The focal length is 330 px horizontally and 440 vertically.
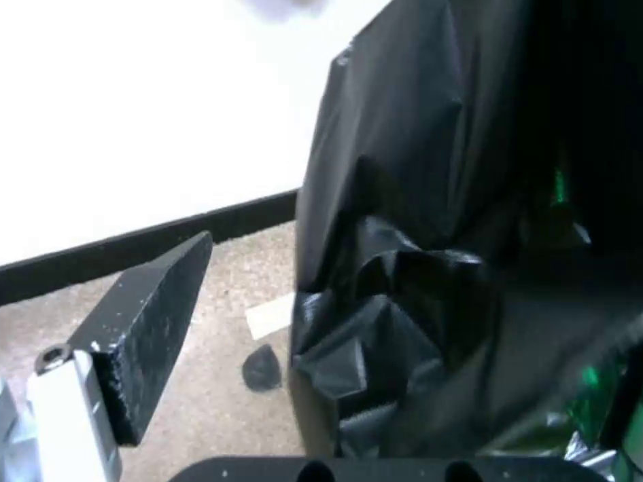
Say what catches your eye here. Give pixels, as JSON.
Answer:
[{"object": "bag", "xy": [416, 271]}]

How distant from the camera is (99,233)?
558 mm

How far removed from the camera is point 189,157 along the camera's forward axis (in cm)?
57.3

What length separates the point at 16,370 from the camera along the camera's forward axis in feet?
1.471

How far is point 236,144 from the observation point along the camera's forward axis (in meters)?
0.601

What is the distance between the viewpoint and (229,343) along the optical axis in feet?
1.614

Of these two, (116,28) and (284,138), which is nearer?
(116,28)

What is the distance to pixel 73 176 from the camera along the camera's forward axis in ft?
1.666

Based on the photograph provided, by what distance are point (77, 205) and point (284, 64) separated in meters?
0.381

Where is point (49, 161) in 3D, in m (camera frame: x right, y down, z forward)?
(-0.404, -0.089, 0.488)

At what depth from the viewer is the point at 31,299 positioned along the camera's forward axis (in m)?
0.535

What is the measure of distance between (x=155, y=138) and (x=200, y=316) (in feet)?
0.752

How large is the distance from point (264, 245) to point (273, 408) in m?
0.277

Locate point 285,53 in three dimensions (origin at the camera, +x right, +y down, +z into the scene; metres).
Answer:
(-0.063, -0.244, 0.576)

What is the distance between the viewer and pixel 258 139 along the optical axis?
0.614m

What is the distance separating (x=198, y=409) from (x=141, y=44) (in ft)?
1.299
